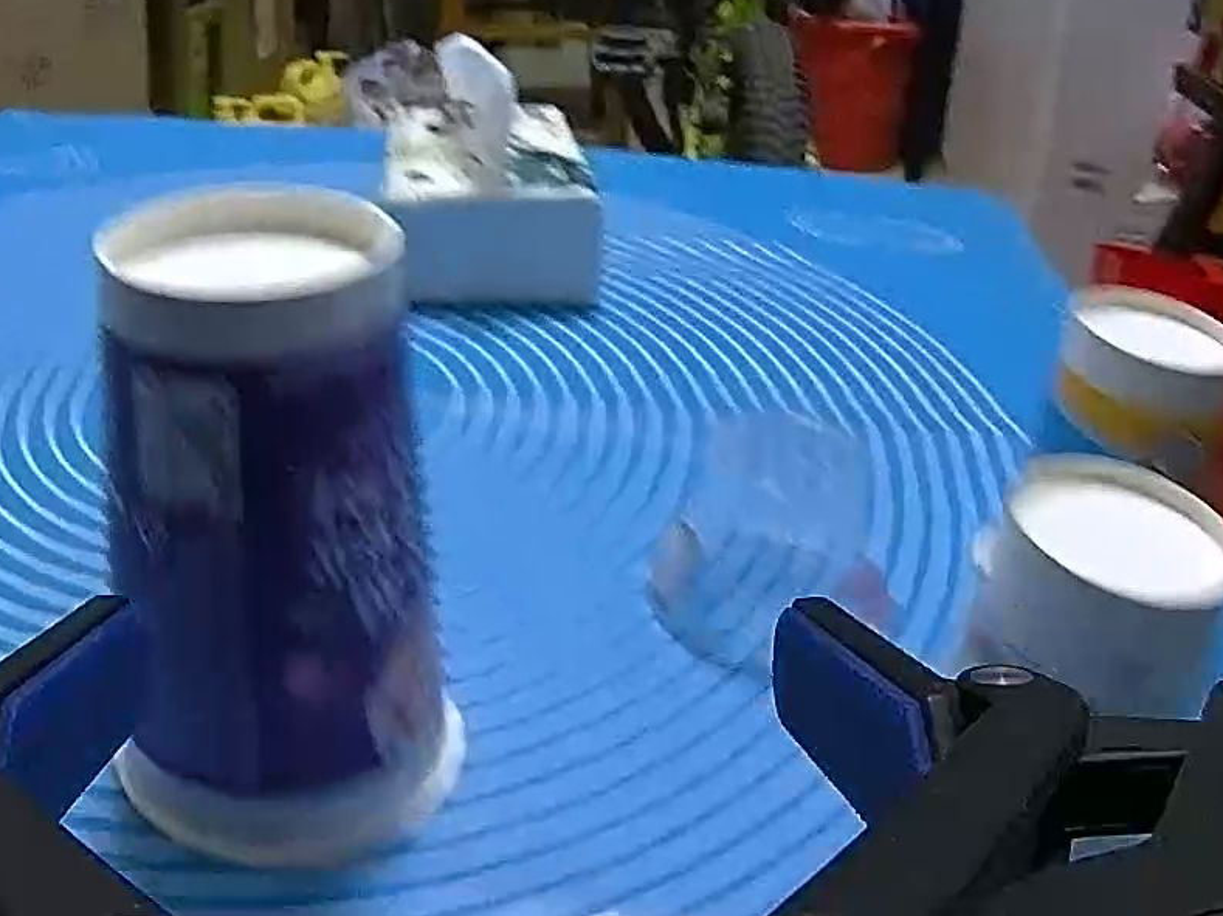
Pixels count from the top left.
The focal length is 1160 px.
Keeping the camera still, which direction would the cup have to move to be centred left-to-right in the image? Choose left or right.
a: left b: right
b
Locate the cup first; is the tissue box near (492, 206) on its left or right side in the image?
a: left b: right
b
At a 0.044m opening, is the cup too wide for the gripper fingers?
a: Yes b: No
a
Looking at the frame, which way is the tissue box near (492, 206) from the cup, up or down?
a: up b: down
a
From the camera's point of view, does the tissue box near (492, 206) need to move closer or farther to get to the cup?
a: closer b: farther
a
